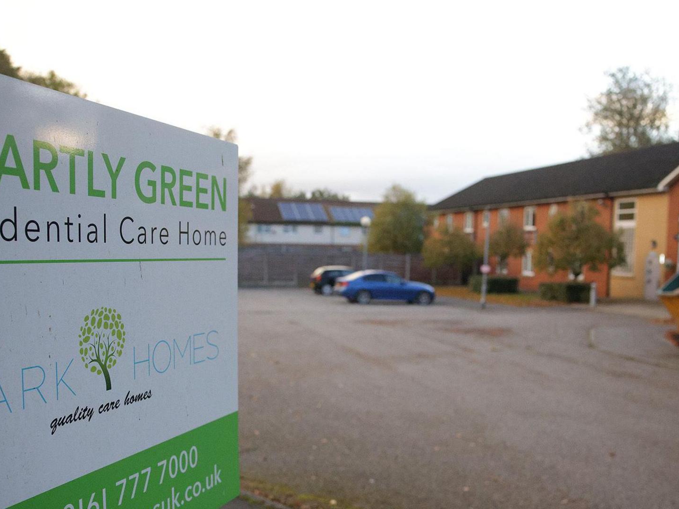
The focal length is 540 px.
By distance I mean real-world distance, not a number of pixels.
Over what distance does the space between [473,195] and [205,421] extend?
42735 mm

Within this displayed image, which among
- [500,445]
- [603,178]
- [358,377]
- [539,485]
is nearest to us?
[539,485]

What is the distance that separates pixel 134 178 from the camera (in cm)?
203

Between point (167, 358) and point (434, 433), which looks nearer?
point (167, 358)

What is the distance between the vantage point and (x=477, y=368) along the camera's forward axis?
1079 cm

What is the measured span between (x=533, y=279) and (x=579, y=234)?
9677 millimetres

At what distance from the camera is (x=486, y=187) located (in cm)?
4324

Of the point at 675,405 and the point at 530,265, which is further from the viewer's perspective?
the point at 530,265

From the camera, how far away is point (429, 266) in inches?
1348

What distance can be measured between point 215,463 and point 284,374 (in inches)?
287

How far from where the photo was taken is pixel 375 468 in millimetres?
5559

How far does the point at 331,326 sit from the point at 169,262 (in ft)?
46.1

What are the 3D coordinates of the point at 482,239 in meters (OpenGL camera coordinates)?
(9.35, 0.96, -36.50)

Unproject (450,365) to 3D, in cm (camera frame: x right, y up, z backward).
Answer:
(221, -223, -1100)

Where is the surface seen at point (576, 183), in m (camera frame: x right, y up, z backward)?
(13.66, 4.10, -32.44)

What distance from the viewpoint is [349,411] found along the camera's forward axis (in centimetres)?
761

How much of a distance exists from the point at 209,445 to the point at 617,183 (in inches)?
1229

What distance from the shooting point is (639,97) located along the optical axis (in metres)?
40.7

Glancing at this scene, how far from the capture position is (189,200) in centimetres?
229

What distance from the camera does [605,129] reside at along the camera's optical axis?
44.6 meters

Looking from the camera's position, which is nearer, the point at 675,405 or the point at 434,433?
the point at 434,433

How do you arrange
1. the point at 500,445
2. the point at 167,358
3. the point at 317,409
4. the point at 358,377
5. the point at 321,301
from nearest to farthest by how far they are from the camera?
the point at 167,358 → the point at 500,445 → the point at 317,409 → the point at 358,377 → the point at 321,301

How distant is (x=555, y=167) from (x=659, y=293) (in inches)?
1054
